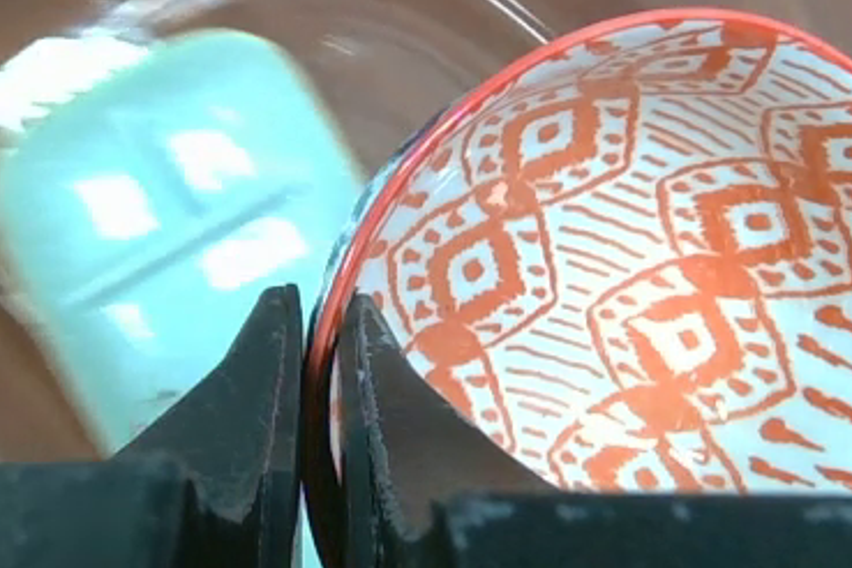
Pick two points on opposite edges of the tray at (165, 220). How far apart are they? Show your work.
Physical size ≈ 14.1 cm
Opposite edges: (21, 315), (332, 120)
Apparent size = √((332 − 21)² + (315 − 120)²) = 367 px
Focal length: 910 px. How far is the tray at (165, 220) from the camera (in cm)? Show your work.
Distance = focal length × physical size / apparent size = 910 × 14.1 / 367 = 35.0 cm
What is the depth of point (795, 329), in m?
0.182
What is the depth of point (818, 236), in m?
0.180
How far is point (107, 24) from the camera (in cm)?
38.4
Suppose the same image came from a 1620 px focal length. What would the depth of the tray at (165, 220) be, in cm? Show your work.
Distance = focal length × physical size / apparent size = 1620 × 14.1 / 367 = 62.2 cm
